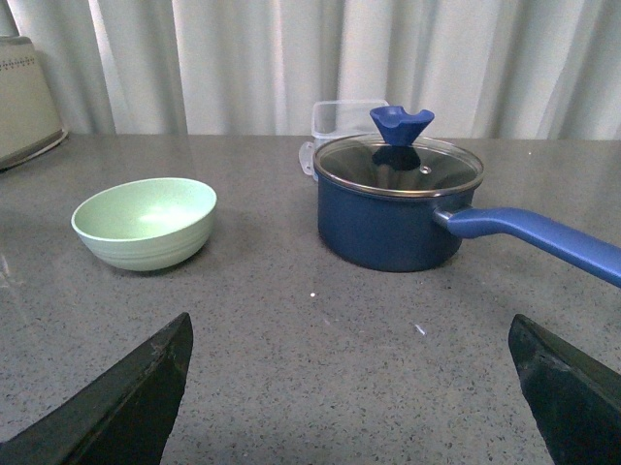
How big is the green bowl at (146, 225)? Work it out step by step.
Actual size: about 12.5 cm
Edges: (72, 224), (212, 224)
Size in pixels = 212 - 72 = 140 px
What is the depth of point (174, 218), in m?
0.44
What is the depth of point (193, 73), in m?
0.72
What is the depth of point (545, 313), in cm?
33.4
